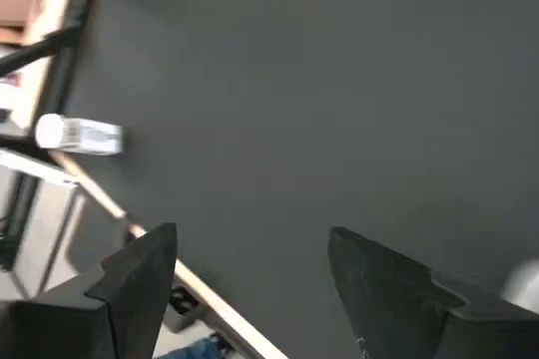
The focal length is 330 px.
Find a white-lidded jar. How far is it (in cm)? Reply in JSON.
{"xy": [74, 135], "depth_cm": 43.7}
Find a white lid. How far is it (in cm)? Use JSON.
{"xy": [49, 129], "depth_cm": 42.6}
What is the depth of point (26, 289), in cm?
225.7
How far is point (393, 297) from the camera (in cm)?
7.3
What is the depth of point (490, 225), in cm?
25.3
